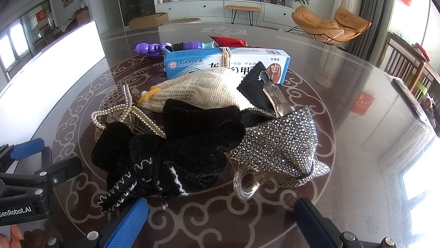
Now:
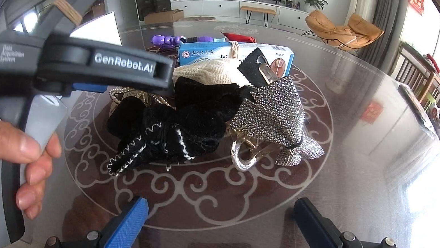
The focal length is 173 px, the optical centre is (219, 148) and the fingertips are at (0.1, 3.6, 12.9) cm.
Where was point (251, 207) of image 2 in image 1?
[257, 236]
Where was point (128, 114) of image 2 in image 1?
[113, 145]
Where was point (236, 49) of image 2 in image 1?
[228, 56]
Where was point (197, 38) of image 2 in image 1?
[184, 43]
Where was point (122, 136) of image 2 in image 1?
[110, 170]
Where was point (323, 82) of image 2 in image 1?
[312, 77]
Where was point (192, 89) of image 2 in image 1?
[185, 116]
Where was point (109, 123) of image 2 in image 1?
[94, 155]
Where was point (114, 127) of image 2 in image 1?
[99, 160]
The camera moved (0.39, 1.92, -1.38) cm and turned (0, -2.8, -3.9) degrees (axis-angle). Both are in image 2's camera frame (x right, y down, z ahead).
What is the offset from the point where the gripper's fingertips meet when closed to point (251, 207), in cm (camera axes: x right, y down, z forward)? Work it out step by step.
Match in image 1: (257, 236)
Lens distortion: too large to triangulate
Estimated depth ≈ 11.4 cm
Right of the camera ≈ 2.2 cm
Down from the camera ≈ 4.1 cm
Offset = (right, down, depth) − fingertips = (2.2, 4.1, 11.4) − (0.1, 3.6, 12.9) = (2.1, 0.5, -1.5) cm
Between the fingers? maybe
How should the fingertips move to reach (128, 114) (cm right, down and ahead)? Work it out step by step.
Match in image 1: (113, 145)
Lens distortion: too large to triangulate
Estimated depth ≈ 11.9 cm
Right of the camera ≈ -7.1 cm
Down from the camera ≈ -2.6 cm
Offset = (right, down, depth) − fingertips = (-7.1, -2.6, 11.9) − (0.1, 3.6, 12.9) = (-7.2, -6.2, -1.0) cm
Between the fingers? no
